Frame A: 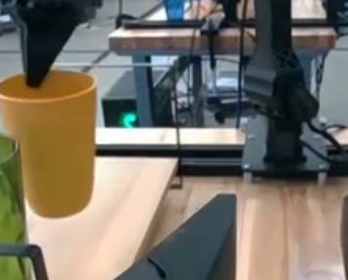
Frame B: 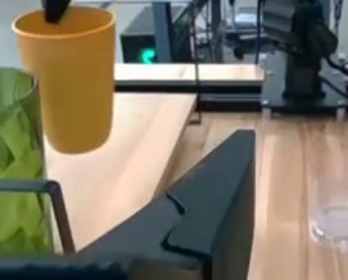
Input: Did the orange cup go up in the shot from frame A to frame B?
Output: yes
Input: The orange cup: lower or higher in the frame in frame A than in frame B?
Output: lower
